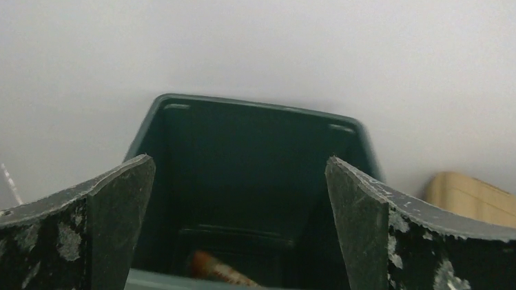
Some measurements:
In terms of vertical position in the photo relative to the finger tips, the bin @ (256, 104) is further up.
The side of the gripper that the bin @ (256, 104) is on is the right.
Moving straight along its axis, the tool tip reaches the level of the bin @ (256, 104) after 0.23 m.
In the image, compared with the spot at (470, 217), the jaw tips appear higher.
